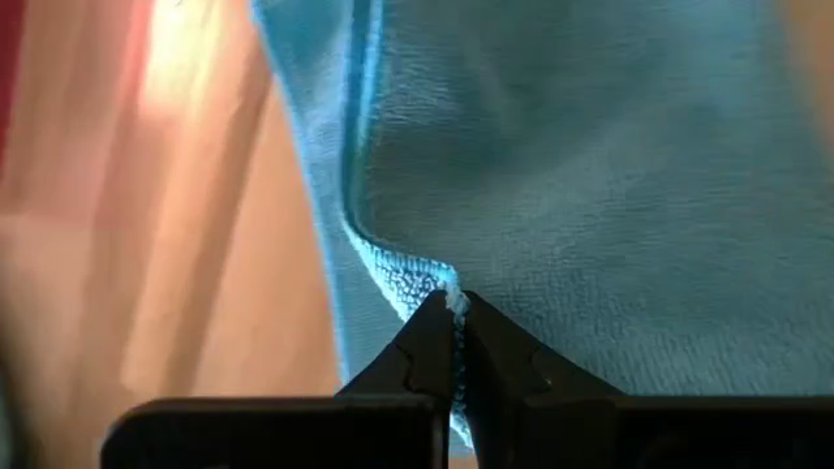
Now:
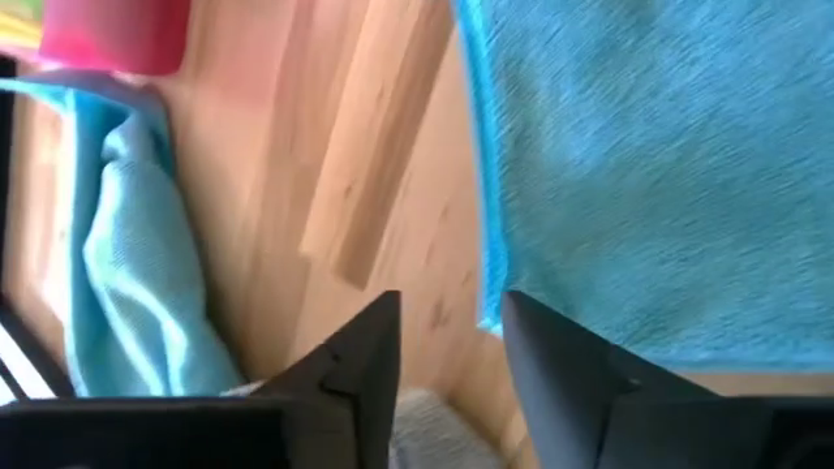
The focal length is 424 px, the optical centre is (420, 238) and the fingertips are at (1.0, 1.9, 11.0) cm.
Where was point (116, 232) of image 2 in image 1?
out of view
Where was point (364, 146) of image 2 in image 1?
[179, 274]
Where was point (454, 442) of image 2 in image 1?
out of view
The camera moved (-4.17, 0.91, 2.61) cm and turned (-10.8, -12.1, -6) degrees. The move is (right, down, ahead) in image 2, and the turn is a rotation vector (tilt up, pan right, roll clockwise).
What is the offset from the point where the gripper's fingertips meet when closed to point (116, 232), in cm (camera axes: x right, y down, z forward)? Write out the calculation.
In image 1: out of view, so can't triangulate
Depth ≈ 21.7 cm
Right of the camera ≈ -15.8 cm
Down from the camera ≈ -0.3 cm
Offset = (right, down, depth) − fingertips = (-15.8, -0.3, 21.7) − (1.0, 1.9, 11.0) = (-16.8, -2.2, 10.7) cm
Between the fingers? no
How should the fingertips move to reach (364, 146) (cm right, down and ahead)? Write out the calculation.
In image 1: (179, 274)
Lens distortion: small
With the camera's turn undone = (179, 274) rotated by (10.8, 12.1, 6) degrees = (287, 175)
Parallax in x = 287 − 364 = -77 px
Pixels from centre = 287 − 420 = -133 px
Depth = (focal length × move right − pixels from centre × move ahead) / parallax = (424 × (-4.17) − (-133) × 2.61) / (-77) = (-1768.08 − (-347.13)) / (-77) = -1420.95 / (-77) = 18.5 cm
Right of the camera = (x − centre x) × depth / focal length = (364 − 420) × 18.5 / 424 = -2.4 cm
Down from the camera = (y − centre y) × depth / focal length = (146 − 238) × 18.5 / 424 = -4.0 cm
Offset = (right, down, depth) − fingertips = (-2.4, -4.0, 18.5) − (1.0, 1.9, 11.0) = (-3.4, -5.9, 7.5) cm
Between the fingers? no
